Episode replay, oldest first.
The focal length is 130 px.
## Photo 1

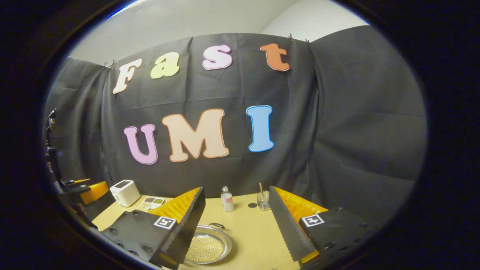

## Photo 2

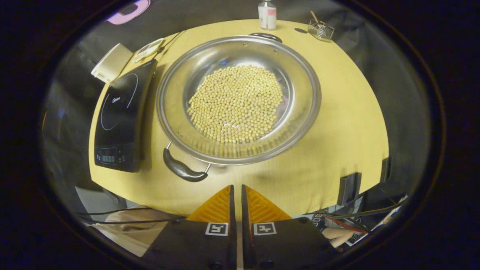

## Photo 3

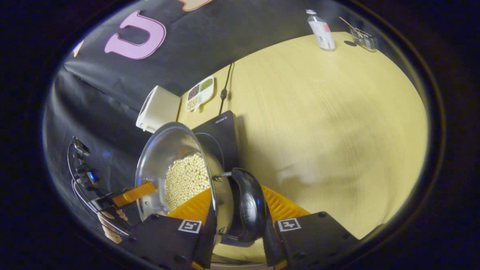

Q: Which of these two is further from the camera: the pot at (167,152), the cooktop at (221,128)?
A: the cooktop
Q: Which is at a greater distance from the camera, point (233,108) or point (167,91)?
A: point (167,91)
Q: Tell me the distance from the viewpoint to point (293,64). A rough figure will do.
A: 32 cm
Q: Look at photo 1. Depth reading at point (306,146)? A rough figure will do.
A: 86 cm
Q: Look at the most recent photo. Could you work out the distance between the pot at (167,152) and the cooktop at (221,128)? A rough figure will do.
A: 15 cm
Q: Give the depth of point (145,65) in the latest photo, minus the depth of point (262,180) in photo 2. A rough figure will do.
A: 15 cm
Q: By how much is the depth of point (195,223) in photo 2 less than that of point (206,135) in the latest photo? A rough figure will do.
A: 28 cm
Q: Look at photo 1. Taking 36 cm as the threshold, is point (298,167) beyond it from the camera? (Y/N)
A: Y
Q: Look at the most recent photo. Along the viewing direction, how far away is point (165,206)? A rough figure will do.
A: 22 cm
